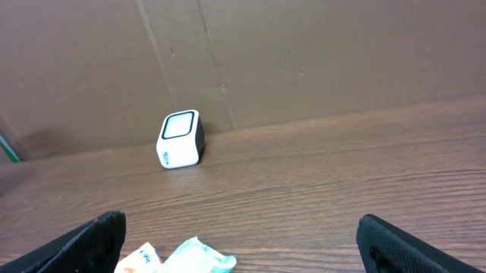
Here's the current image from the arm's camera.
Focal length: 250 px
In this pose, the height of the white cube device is 8.7 cm.
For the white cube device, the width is 10.7 cm.
